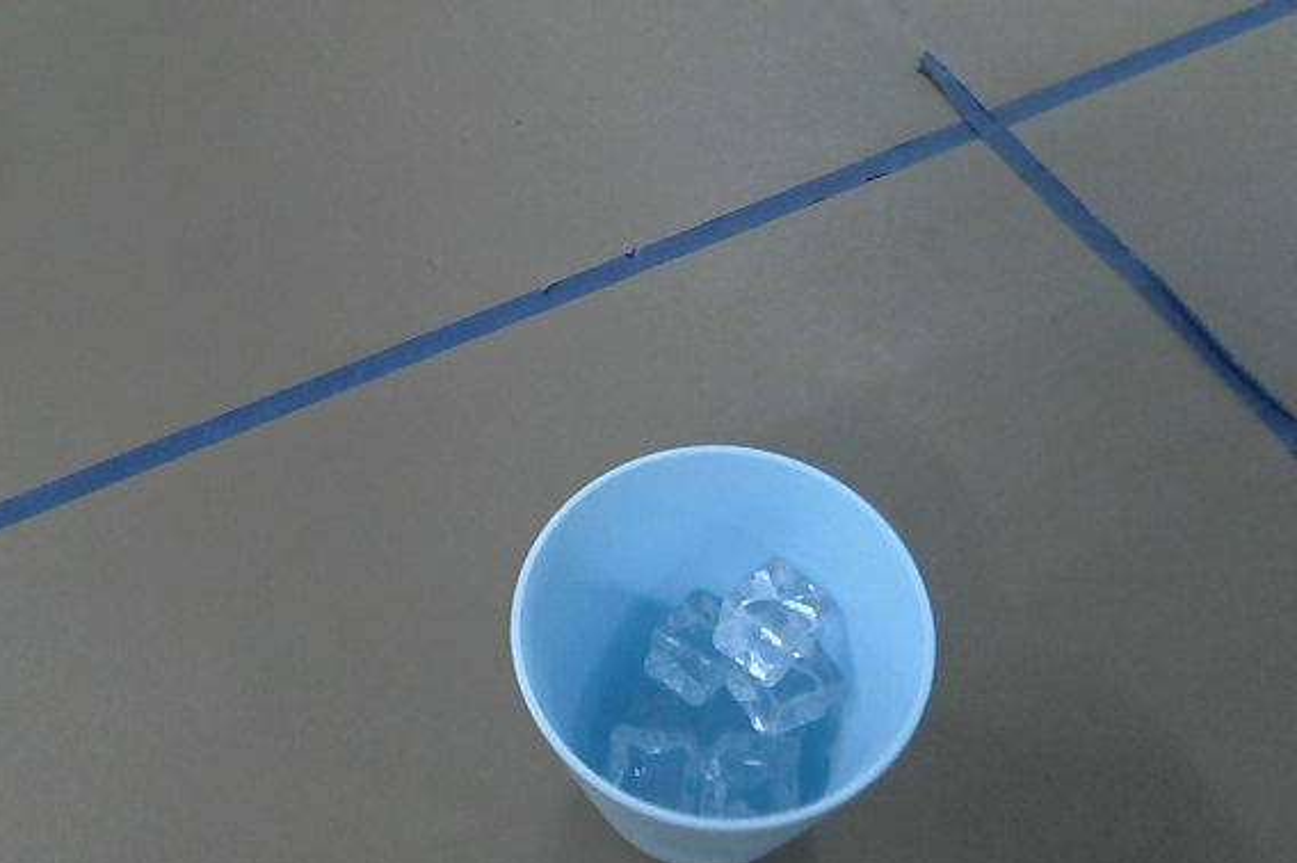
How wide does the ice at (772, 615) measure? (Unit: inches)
0.9 inches

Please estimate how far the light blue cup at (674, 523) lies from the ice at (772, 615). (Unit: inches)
1.2 inches

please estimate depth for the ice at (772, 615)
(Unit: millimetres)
232 millimetres

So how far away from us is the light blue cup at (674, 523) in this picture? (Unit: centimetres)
22.5 centimetres

